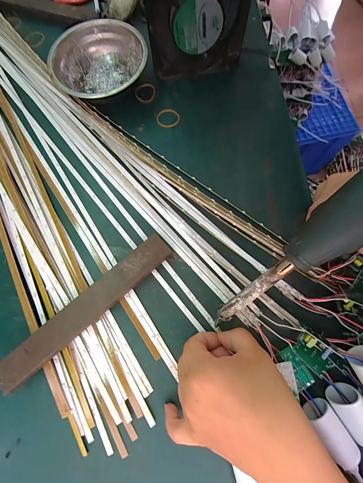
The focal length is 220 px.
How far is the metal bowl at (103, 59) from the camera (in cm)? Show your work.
Edges: (47, 57), (147, 57)
Physical size ≈ 13.7 cm
Size in the image = 147 - 47 = 100 px
Distance = focal length * physical size / size in the image = 220 * 13.7 / 100 = 30.1 cm
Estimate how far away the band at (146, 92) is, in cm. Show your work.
Edges: (145, 82), (145, 103)
Physical size ≈ 3.0 cm
Size in the image = 103 - 82 = 21 px
Distance = focal length * physical size / size in the image = 220 * 3.0 / 21 = 31.4 cm
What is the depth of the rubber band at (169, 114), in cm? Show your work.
Edges: (156, 118), (180, 118)
Physical size ≈ 3.4 cm
Size in the image = 180 - 156 = 24 px
Distance = focal length * physical size / size in the image = 220 * 3.4 / 24 = 31.2 cm
